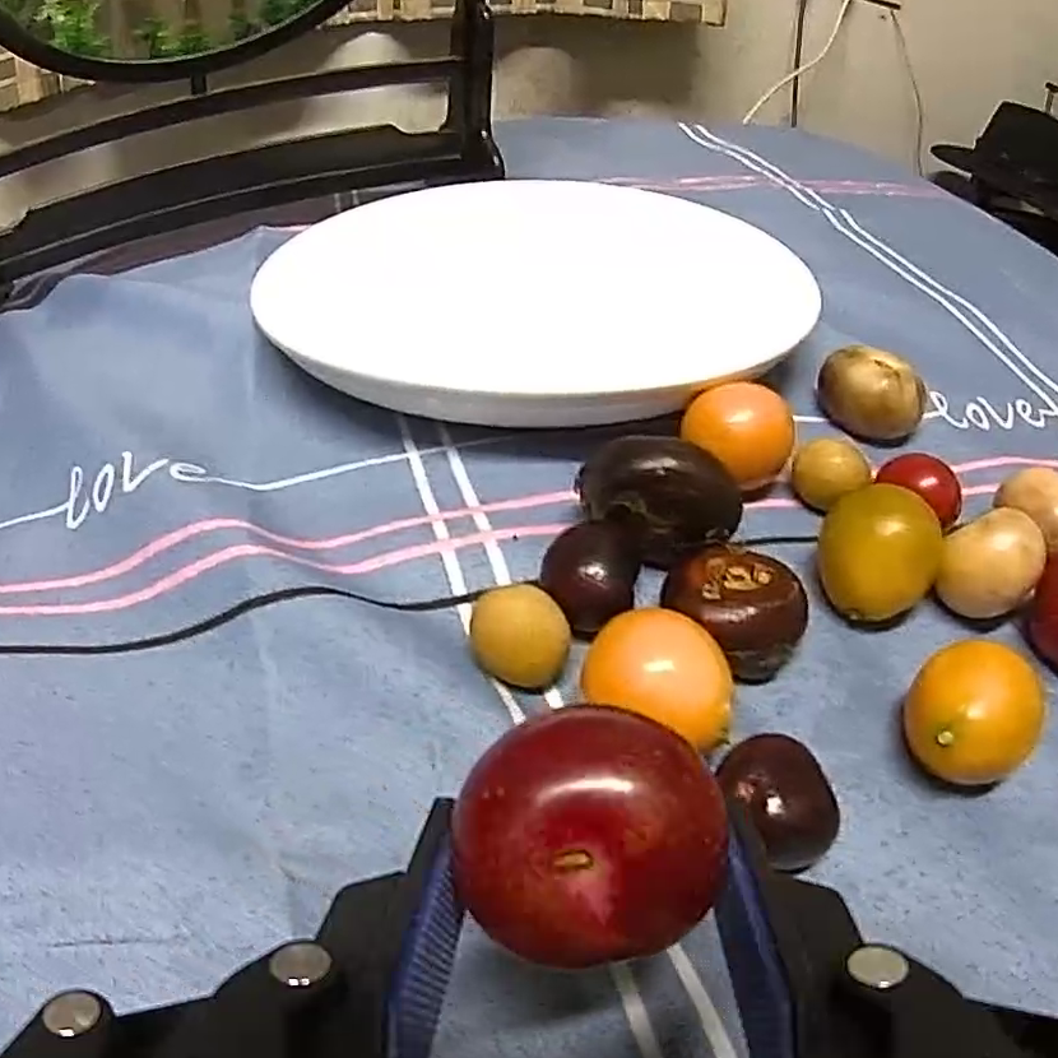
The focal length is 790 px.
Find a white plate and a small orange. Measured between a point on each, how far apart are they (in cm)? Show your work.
White plate: at (468, 300), depth: about 35.4 cm
Small orange: at (652, 663), depth: about 18.0 cm
Gap in the image plane: about 17.8 cm
Depth gap = 35.4 - 18.0 = 17.4 cm
Distance = sqrt(gap in the image plane^2 + depth gap^2) = sqrt(17.8^2 + 17.4^2) = 24.9 cm
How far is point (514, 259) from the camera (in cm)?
38.9
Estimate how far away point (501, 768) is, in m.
0.102
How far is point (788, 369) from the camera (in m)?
0.331
